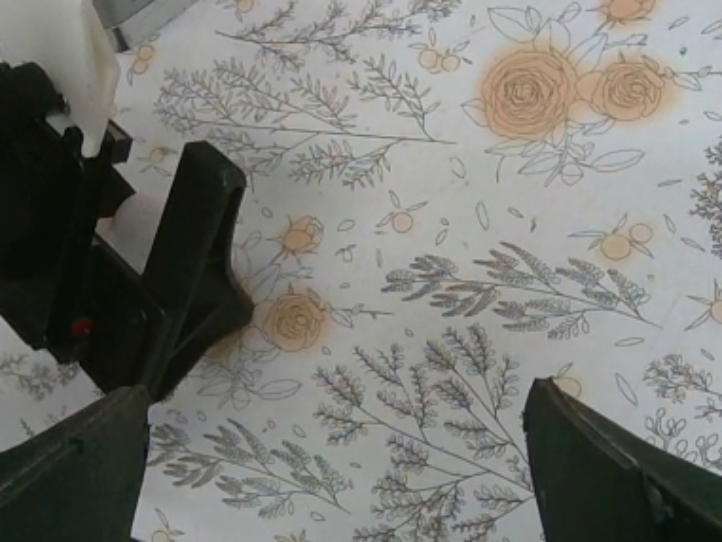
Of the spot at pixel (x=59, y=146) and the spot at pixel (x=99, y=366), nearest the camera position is the spot at pixel (x=59, y=146).
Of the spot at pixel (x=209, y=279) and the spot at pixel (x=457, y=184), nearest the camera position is the spot at pixel (x=209, y=279).
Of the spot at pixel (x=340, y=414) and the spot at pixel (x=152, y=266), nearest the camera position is the spot at pixel (x=152, y=266).
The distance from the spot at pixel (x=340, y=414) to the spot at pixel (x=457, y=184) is 11 centimeters.
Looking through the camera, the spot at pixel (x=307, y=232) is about 34 centimeters away.
